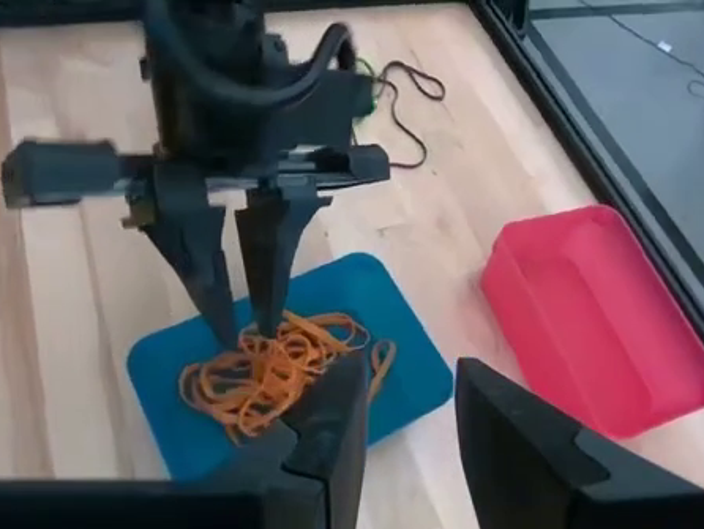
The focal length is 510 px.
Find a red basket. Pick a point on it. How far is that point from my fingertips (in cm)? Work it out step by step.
Where the fingertips would meet: at (416, 373), depth ≈ 10.9 cm
Red basket: at (614, 362), depth ≈ 45.4 cm
Forward = object depth - fingertip depth = 45.4 - 10.9 = 34.5 cm
Right of the fingertips ≈ 21.0 cm
Down from the fingertips ≈ 4.9 cm
Distance = √(forward² + right² + down²) = √(34.5² + 21.0² + 4.9²) = 40.7 cm
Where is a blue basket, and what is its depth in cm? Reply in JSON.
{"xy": [349, 286], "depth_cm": 40.2}
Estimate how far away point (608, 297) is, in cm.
47.3
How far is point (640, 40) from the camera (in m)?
2.356
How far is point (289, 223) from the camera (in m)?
0.258
